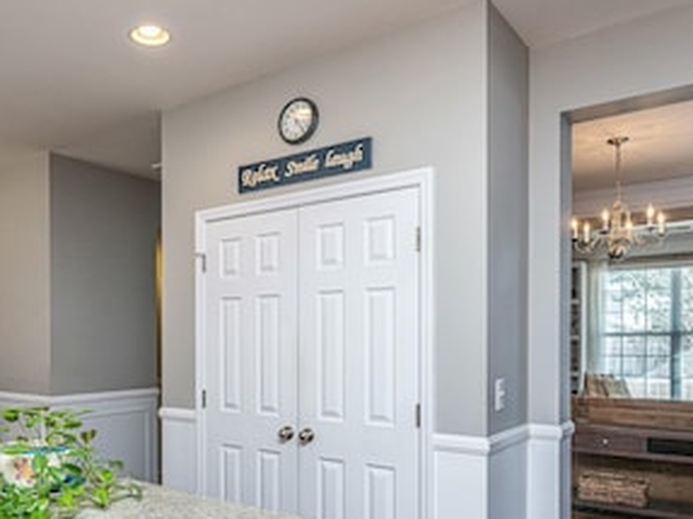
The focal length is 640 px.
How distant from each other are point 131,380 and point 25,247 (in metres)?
1.27

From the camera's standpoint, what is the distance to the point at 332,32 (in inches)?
118

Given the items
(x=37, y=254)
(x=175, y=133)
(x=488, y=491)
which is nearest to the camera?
(x=488, y=491)

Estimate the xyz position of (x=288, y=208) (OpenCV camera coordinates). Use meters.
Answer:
(-0.30, -0.23, 3.15)

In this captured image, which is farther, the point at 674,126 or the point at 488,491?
the point at 674,126

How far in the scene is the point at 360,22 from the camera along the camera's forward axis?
115 inches

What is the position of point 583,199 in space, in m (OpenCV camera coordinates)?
(2.07, -0.49, 6.54)

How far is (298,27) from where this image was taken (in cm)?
292

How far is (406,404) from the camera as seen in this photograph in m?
2.75

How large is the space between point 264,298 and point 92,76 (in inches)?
56.0

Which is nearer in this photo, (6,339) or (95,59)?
(95,59)

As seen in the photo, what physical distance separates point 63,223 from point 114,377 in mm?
1198

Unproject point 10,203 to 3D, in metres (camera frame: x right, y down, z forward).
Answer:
(-2.56, -0.43, 4.61)

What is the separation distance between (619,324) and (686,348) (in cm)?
76

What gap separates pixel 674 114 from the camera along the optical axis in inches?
175

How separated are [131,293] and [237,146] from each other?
198 centimetres

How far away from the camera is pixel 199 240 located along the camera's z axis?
344 cm

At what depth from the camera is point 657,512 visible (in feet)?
16.2

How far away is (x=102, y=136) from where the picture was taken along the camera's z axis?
13.5 feet

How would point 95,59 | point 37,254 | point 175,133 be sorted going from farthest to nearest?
point 37,254 > point 175,133 > point 95,59

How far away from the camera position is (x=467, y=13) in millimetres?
2853

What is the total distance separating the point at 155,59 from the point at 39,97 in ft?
2.78

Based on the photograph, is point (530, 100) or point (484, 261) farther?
point (530, 100)
